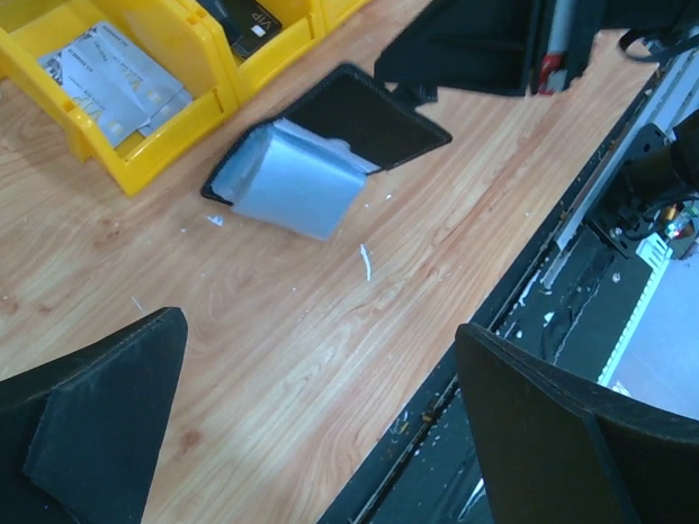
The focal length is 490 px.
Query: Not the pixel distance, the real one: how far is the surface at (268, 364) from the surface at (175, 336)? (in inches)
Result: roughly 9.7 in
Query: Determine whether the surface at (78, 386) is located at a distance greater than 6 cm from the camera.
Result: yes
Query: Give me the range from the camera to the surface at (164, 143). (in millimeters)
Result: Approximately 355 mm.
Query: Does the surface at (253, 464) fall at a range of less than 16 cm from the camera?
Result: no
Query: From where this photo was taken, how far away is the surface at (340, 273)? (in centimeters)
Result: About 42.8 cm.
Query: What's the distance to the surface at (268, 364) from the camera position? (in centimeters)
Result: 38.3 cm, roughly.
